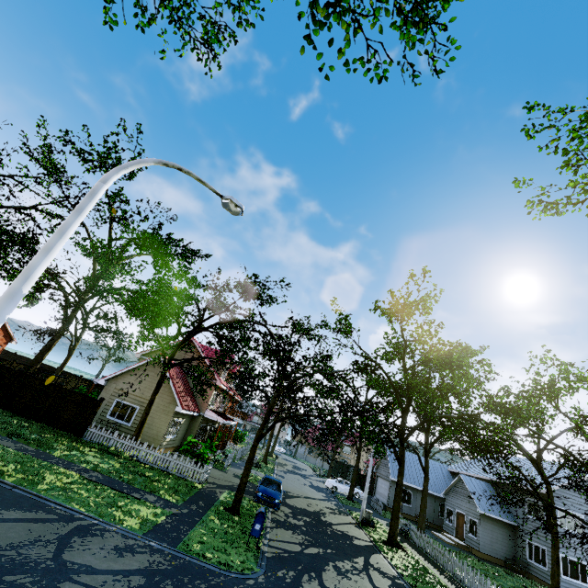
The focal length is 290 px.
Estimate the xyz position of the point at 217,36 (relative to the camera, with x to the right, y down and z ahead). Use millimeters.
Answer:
(-4248, -14272, 16281)

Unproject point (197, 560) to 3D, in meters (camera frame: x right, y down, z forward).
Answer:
(-3.11, 8.57, 9.44)

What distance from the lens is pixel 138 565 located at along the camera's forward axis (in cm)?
816

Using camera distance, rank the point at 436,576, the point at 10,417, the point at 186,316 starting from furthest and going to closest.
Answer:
the point at 186,316
the point at 10,417
the point at 436,576

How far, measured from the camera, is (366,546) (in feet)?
57.7

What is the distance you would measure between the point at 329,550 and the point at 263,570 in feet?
19.5

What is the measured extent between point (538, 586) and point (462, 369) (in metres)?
17.1

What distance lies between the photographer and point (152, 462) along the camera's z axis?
18.3 metres

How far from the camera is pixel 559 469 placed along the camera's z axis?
1788 cm

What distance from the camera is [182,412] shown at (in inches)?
883

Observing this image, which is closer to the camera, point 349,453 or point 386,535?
point 386,535

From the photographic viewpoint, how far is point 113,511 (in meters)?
10.8

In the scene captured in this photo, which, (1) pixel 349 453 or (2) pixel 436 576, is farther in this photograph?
(1) pixel 349 453

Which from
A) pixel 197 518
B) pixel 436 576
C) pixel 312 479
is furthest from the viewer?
pixel 312 479

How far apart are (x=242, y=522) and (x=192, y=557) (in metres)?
5.15

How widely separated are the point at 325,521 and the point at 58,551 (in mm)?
17349

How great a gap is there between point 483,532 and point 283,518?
65.4ft

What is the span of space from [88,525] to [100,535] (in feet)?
2.10

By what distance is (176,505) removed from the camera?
13305mm

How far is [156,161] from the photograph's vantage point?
583 cm

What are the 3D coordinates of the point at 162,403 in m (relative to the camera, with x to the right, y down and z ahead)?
(-10.12, 8.43, 22.58)

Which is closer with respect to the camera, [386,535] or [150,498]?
[150,498]

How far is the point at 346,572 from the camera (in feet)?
41.5
